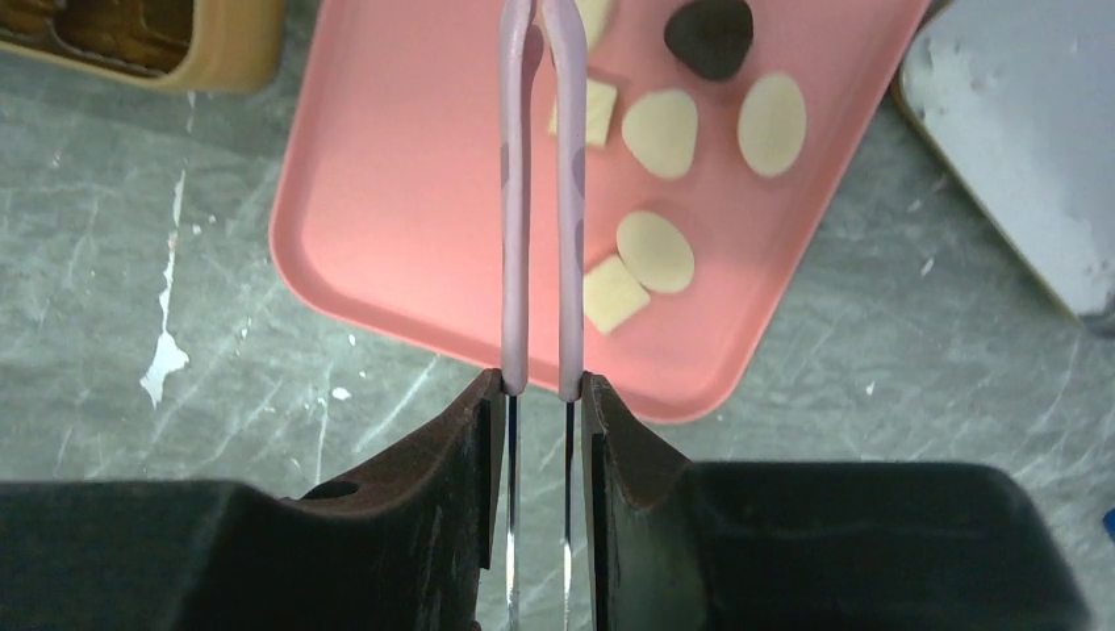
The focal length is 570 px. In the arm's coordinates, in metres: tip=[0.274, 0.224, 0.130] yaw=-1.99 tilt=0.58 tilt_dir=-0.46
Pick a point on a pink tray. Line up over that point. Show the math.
Pink tray: pixel (384, 220)
Spot straight below the gripper: (549, 281)
Offset right in the picture: about -0.072 m
Offset up in the picture: about 0.028 m
Picture right, in the arm's axes = (cos(yaw), sin(yaw)) = (cos(-1.99), sin(-1.99)) = (-0.407, -0.913)
Picture up, in the arm's axes = (-sin(yaw), cos(yaw)) = (0.913, -0.407)
Move = offset right * picture right + offset up * picture up = -0.072 * (-0.407, -0.913) + 0.028 * (0.913, -0.407) = (0.055, 0.054) m
New position = tip + move = (0.274, 0.224) + (0.055, 0.054) = (0.329, 0.278) m
Length of the move = sqrt(0.055^2 + 0.054^2) = 0.077 m
Lined up before the move (within 0.02 m)? 0.077 >= 0.02, so no
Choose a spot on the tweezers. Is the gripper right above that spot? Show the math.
Tweezers: pixel (521, 33)
Spot straight below the gripper: (549, 281)
Offset right in the picture: about -0.004 m
Offset up in the picture: about 0.083 m
Picture right, in the arm's axes = (cos(yaw), sin(yaw)) = (cos(-1.99), sin(-1.99)) = (-0.407, -0.913)
Picture up, in the arm's axes = (-sin(yaw), cos(yaw)) = (0.913, -0.407)
Move = offset right * picture right + offset up * picture up = -0.004 * (-0.407, -0.913) + 0.083 * (0.913, -0.407) = (0.077, -0.030) m
New position = tip + move = (0.274, 0.224) + (0.077, -0.030) = (0.351, 0.194) m
Length of the move = sqrt(0.077^2 + (-0.030)^2) = 0.083 m
Lined up (within 0.02 m)? 0.083 >= 0.02, so no
